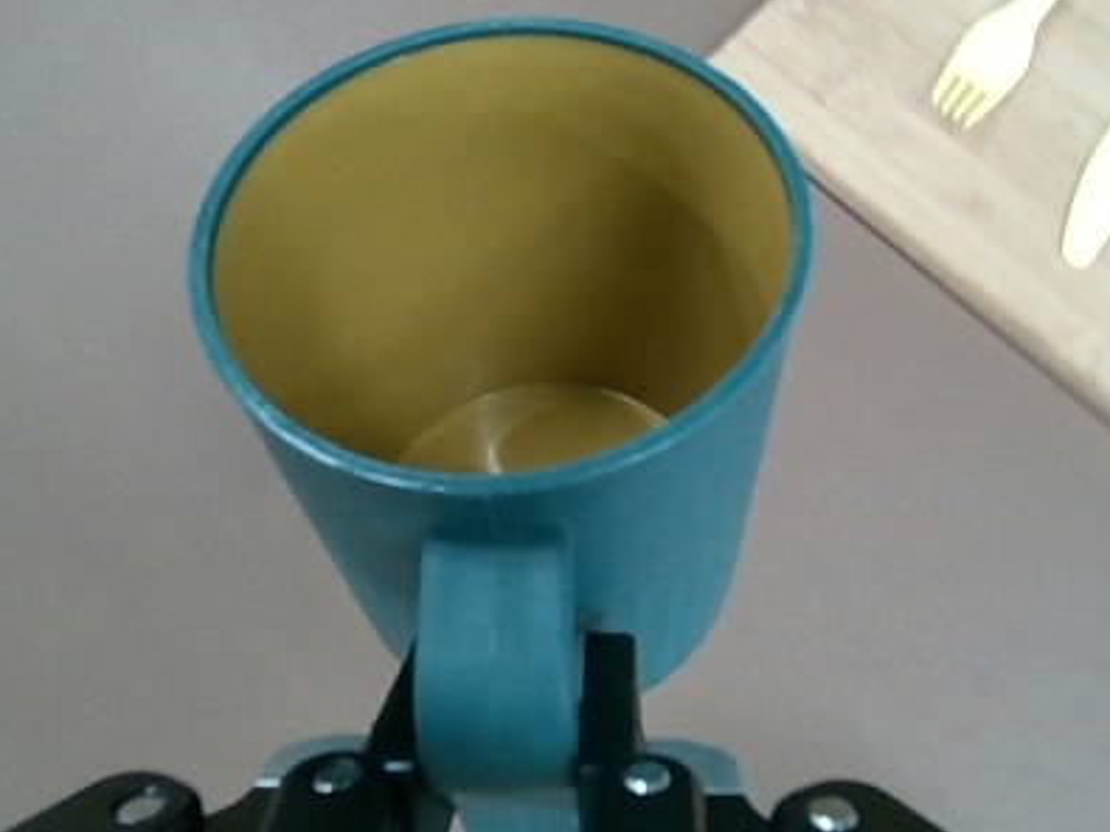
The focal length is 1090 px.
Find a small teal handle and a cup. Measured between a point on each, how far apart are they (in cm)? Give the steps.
Small teal handle: pixel (501, 653), depth ≈ 12.4 cm
Cup: pixel (501, 265), depth ≈ 20.4 cm
Gap across the image ≈ 4.9 cm
Depth gap = 20.4 - 12.4 = 8.0 cm
Straight-line distance = √(gap across the image² + depth gap²) = √(4.9² + 8.0²) = 9.4 cm
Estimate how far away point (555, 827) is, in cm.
13.7
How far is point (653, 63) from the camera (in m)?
0.168
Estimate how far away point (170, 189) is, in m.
0.470
